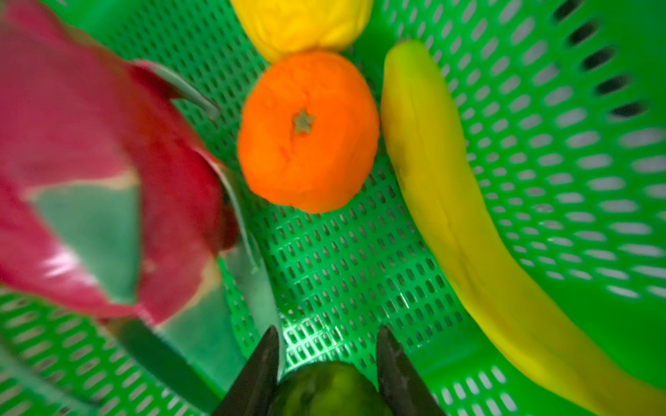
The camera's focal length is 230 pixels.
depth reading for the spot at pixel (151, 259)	3 inches
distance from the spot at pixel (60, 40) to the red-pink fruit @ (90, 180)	2 inches
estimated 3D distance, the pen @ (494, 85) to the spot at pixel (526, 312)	pen not visible
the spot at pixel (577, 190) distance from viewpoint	3 inches
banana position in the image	(450, 201)
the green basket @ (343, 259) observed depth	6 inches
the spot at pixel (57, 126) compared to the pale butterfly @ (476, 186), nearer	not found
